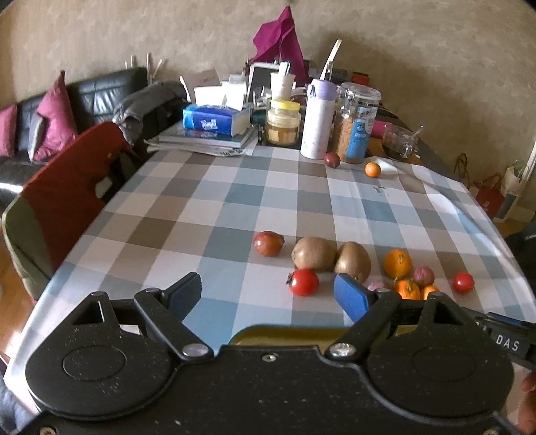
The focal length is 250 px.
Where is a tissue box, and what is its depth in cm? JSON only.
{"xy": [220, 119], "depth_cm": 58.6}
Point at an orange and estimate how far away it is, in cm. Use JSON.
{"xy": [397, 262], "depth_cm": 30.3}
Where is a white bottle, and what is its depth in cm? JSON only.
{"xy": [321, 91], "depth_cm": 48.0}
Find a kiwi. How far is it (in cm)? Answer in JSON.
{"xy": [311, 253], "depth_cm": 29.3}
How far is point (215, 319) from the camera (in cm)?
25.9
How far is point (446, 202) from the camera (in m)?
0.48
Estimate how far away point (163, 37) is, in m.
1.28
